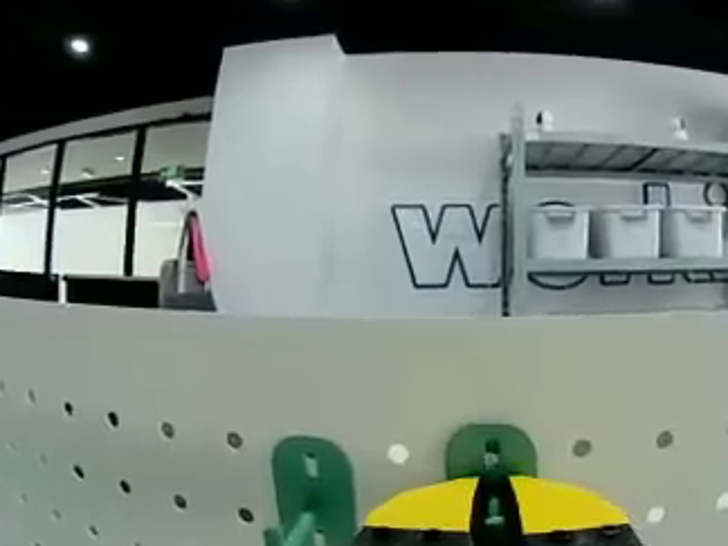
Find the distance between the point at (562,428) and the point at (533,131). Answer in inches. Reply in plain English.
Approximately 78.2 in.
How far into the scene is the point at (562,428), counting from the camera in inches? Reply in plain English.
The depth is 4.7 in.
Work out how far the point at (97,344) is from the camera's viewpoint. Answer in inches. Reply in plain English.
5.9 in.
Am I right that the point at (630,441) is closer to the camera than the point at (565,214), or not? Reply YES or NO.
YES
Say which is nearer to the lens: the point at (533,131) or the point at (320,297). Reply in plain English.
The point at (533,131) is closer to the camera.
How far is the point at (690,421) from me, looking through this camera in inches? Reply in plain English.
Estimated at 4.4 in.
Please determine how far apart the point at (690,421) and the point at (320,297) are. Answer in inches. Reply in plain English.
Approximately 94.9 in.
